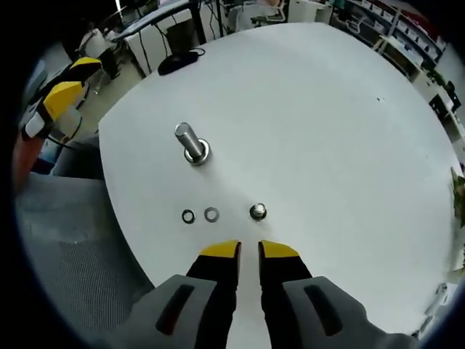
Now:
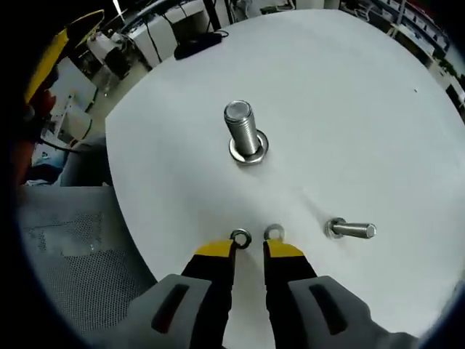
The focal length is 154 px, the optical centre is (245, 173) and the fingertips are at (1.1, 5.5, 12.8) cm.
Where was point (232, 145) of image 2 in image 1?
[186, 150]
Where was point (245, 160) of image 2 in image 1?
[194, 160]
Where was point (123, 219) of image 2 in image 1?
[112, 211]
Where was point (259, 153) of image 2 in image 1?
[203, 155]
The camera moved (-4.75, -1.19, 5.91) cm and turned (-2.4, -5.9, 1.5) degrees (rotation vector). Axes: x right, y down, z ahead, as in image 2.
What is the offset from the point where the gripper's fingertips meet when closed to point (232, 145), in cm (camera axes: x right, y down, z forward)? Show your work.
Same point in image 1: (186, 150)
Lens distortion: too large to triangulate
Depth: about 14.2 cm
Right of the camera = (x - centre x) * depth / focal length = (232 - 245) * 14.2 / 154 = -1.2 cm
Down from the camera = (y - centre y) * depth / focal length = (145 - 173) * 14.2 / 154 = -2.6 cm
Offset = (right, down, depth) - fingertips = (-1.2, -2.6, 14.2) - (1.1, 5.5, 12.8) = (-2.3, -8.1, 1.4) cm
Would closing now pinch that exact spot? no
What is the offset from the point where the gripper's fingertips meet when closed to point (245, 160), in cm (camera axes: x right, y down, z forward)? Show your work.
Same point in image 1: (194, 160)
Lens distortion: too large to triangulate
Depth: about 13.8 cm
Right of the camera = (x - centre x) * depth / focal length = (245 - 245) * 13.8 / 154 = 0.0 cm
Down from the camera = (y - centre y) * depth / focal length = (160 - 173) * 13.8 / 154 = -1.2 cm
Offset = (right, down, depth) - fingertips = (0.0, -1.2, 13.8) - (1.1, 5.5, 12.8) = (-1.1, -6.7, 1.0) cm
Would closing now pinch that exact spot? no
